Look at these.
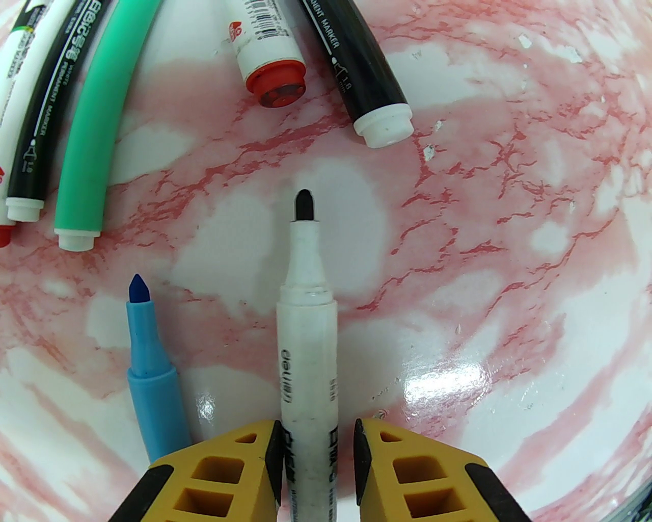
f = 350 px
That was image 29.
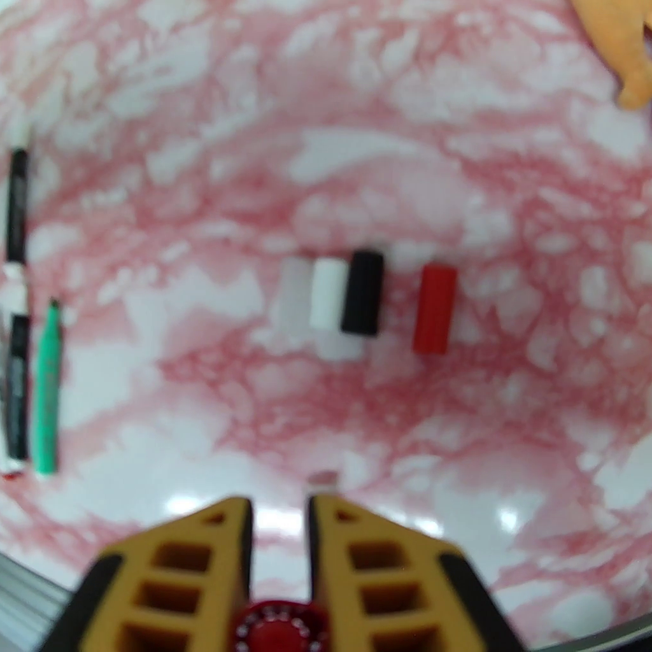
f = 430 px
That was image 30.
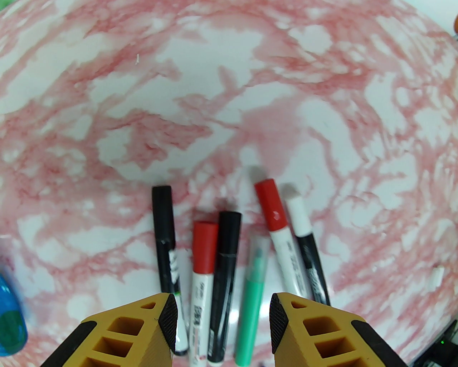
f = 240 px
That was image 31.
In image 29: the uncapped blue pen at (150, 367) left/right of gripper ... left
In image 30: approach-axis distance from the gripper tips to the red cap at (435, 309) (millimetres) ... 95
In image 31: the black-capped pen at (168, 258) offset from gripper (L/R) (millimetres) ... left 31
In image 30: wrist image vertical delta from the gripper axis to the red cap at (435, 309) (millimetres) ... up 5
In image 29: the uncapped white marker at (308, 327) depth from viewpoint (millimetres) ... 76
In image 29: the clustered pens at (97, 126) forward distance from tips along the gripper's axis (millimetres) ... 25
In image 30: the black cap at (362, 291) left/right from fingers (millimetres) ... right 32
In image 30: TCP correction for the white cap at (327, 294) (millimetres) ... right 18, then up 3
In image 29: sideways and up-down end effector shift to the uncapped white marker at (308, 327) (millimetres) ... right 3, then up 35
